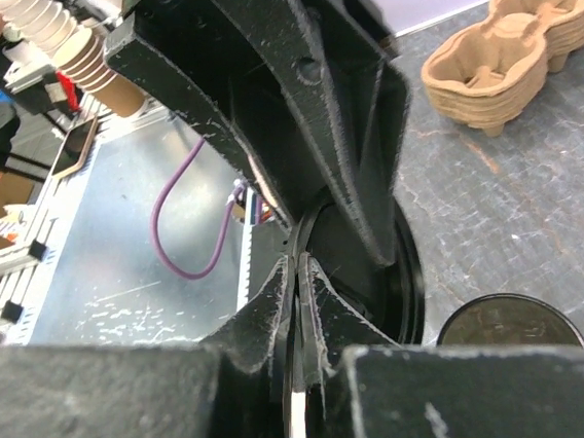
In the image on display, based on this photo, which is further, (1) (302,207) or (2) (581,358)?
(1) (302,207)

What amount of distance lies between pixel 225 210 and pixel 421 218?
0.852 ft

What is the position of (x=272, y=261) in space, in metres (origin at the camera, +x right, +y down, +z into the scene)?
(-0.021, 0.049, 0.513)

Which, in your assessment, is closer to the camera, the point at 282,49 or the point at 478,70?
the point at 282,49

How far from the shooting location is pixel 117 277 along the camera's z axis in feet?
2.030

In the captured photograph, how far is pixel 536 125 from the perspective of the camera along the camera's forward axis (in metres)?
0.462

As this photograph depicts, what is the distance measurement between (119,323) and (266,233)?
0.723 feet

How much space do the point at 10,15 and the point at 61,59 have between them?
0.092 meters

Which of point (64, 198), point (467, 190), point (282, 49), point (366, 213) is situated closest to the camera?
point (282, 49)

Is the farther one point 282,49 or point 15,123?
point 15,123

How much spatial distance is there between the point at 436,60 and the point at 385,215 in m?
0.362

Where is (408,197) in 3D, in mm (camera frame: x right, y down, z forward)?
(128, -23, 482)

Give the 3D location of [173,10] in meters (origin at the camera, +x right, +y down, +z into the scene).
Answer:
(-0.040, -0.070, 0.150)

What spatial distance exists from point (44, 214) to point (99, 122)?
8.68 inches

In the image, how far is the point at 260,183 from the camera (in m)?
0.176

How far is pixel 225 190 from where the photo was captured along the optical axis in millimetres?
622

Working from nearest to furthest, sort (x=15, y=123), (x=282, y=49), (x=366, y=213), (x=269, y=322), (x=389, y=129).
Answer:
(x=269, y=322) → (x=282, y=49) → (x=366, y=213) → (x=389, y=129) → (x=15, y=123)

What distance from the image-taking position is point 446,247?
43.1cm

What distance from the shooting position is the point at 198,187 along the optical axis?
65.2 cm

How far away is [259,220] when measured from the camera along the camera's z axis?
22.05 inches

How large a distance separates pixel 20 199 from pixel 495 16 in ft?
8.558

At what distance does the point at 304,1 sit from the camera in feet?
0.472

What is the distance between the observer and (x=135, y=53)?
0.151 m
